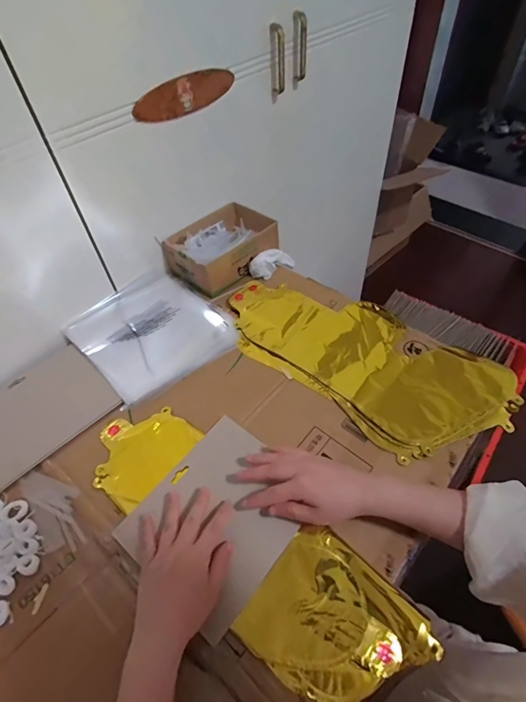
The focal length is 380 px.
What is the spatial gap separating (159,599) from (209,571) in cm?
5.2

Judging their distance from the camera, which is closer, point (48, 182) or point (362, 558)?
point (362, 558)

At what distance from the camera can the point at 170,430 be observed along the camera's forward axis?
1.702 ft

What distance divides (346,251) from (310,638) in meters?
1.338

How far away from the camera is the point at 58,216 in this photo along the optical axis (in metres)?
0.613

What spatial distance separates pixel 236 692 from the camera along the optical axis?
1.165ft

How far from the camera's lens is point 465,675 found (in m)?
0.359

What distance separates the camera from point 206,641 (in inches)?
14.74

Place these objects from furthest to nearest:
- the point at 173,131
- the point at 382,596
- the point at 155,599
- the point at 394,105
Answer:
1. the point at 173,131
2. the point at 394,105
3. the point at 382,596
4. the point at 155,599

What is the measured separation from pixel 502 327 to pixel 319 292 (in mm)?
1711

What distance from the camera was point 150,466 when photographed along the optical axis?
19.23 inches

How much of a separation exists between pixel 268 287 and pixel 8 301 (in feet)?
1.384

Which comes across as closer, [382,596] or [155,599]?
[155,599]

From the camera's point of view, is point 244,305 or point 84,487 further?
point 244,305

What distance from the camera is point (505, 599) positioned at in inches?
14.61

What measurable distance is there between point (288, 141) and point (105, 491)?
1.153 metres

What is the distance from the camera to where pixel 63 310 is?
0.646m

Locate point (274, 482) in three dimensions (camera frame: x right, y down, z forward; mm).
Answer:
(13, 148, 431)

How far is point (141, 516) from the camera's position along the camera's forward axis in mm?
446

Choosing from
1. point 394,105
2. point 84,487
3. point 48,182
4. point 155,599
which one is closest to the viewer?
point 155,599

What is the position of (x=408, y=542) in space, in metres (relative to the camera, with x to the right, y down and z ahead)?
(0.163, 0.215, 0.428)

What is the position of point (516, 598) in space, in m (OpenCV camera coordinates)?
(0.241, 0.235, 0.362)

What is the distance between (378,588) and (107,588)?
287mm
